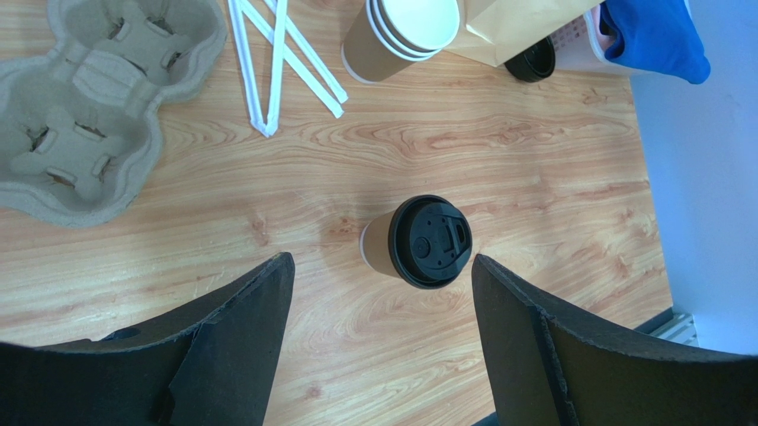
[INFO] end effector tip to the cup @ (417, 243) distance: 197 millimetres.
